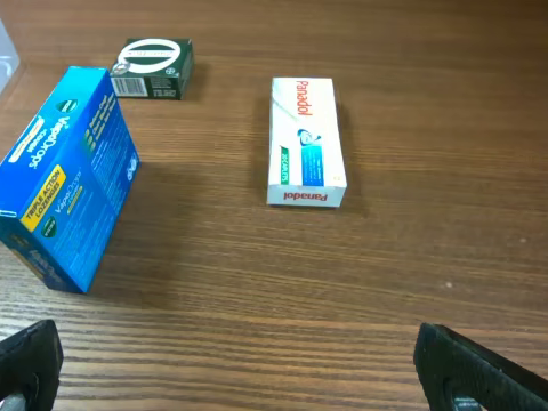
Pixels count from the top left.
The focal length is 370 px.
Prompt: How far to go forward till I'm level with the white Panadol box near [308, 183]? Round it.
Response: Estimated 15 cm.

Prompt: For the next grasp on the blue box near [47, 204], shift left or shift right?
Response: Left, I think.

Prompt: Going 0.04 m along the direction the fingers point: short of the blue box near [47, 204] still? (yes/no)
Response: Yes.

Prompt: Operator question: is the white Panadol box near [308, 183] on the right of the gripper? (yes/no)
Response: Yes.

